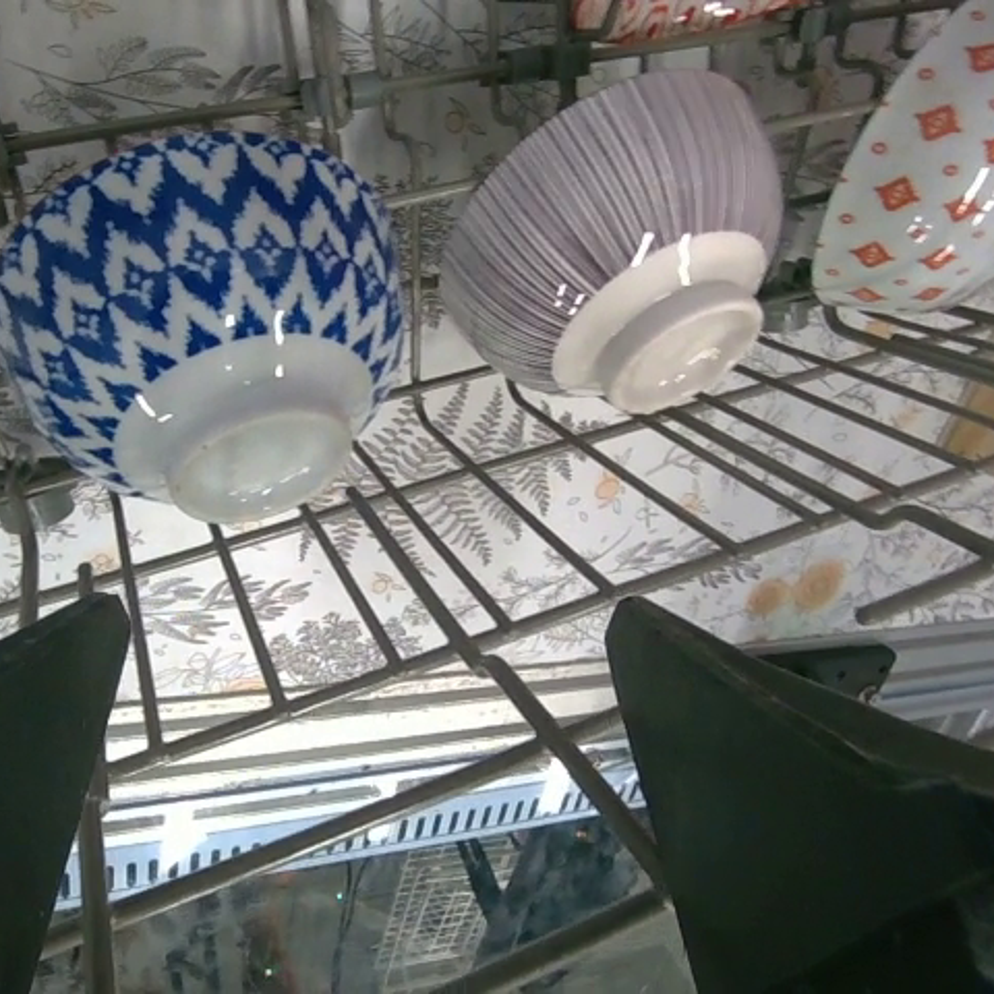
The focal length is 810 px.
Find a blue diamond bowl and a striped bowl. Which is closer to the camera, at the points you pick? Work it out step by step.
Blue diamond bowl: pixel (195, 311), depth ~ 17.8 cm
Striped bowl: pixel (628, 230), depth ~ 21.0 cm
Compare the depths: 17.8 < 21.0
Closer to the camera: blue diamond bowl
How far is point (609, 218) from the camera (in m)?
0.209
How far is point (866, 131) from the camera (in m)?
0.260
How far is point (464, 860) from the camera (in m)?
0.505
